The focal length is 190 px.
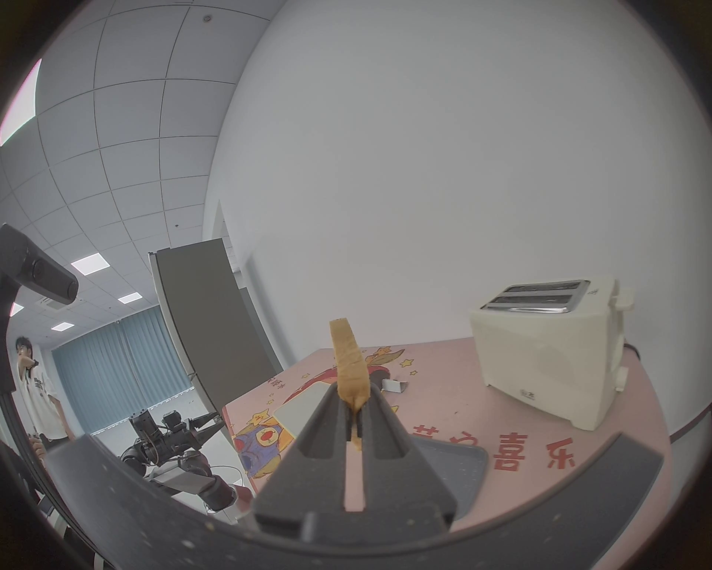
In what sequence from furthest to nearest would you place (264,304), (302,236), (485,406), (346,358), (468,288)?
(264,304)
(302,236)
(468,288)
(485,406)
(346,358)

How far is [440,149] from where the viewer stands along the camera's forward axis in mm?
377

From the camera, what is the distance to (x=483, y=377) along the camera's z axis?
270 mm

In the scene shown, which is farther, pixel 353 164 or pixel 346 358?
pixel 353 164

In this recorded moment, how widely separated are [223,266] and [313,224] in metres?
0.756

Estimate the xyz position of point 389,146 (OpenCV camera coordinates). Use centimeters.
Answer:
(9.1, -37.5, 45.7)

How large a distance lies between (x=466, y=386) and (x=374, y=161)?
0.595 meters

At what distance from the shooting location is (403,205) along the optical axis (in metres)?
0.484

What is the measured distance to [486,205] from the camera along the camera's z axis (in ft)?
1.155

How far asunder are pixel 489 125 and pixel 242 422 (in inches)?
40.00

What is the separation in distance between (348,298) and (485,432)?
58.0 centimetres

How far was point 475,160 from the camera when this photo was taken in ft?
1.102

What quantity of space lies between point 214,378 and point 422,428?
1103 millimetres

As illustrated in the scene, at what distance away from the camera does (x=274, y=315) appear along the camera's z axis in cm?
122.2

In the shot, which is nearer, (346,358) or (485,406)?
(346,358)

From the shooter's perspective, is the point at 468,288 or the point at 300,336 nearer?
the point at 468,288

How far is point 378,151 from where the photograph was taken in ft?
1.581

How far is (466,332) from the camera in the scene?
451 mm

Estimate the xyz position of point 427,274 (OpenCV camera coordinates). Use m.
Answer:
(0.187, -0.024, 0.490)

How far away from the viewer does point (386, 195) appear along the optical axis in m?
0.508

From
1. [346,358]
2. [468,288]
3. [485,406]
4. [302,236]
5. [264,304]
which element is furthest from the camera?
[264,304]

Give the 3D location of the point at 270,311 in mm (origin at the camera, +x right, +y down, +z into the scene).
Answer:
(-596, 196, 1256)

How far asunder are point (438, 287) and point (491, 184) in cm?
27.5
